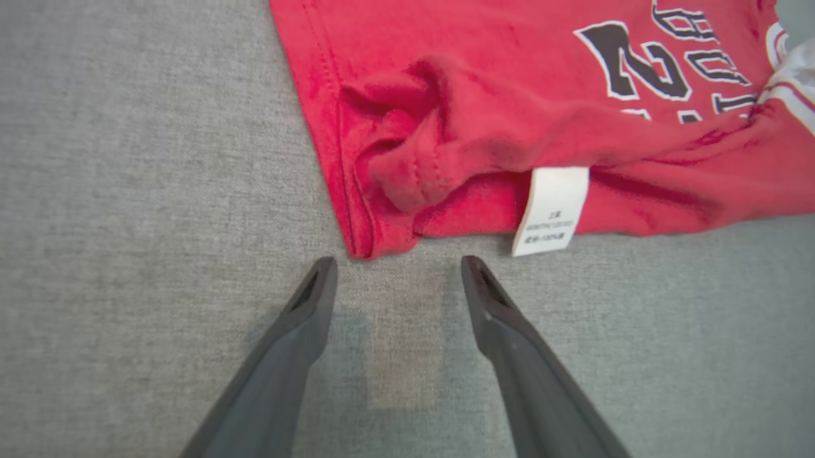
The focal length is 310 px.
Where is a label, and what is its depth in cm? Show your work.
Pixel: (551, 210)
Edge pixels: (541, 252), (564, 167)
Span in the image = sqrt((564 - 541)**2 + (252 - 167)**2) = 88 px
True span ~ 3.1 cm
Depth = focal length * true span / span in the image = 310 * 3.1 / 88 = 10.9 cm
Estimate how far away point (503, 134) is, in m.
0.08
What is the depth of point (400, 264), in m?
0.11
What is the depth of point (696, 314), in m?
0.15
